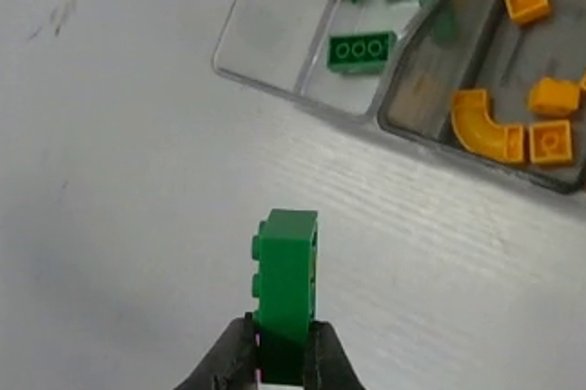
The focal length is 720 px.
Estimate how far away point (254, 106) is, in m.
0.368
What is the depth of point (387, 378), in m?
0.330
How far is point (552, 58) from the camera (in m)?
0.306
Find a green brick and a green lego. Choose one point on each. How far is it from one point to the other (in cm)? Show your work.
Green brick: at (356, 53), depth ≈ 33.2 cm
Green lego: at (283, 253), depth ≈ 13.1 cm
Gap in the image plane ≈ 9.6 cm
Depth gap = 33.2 − 13.1 = 20.1 cm
Total distance = √(gap in the image plane² + depth gap²) = √(9.6² + 20.1²) = 22.3 cm
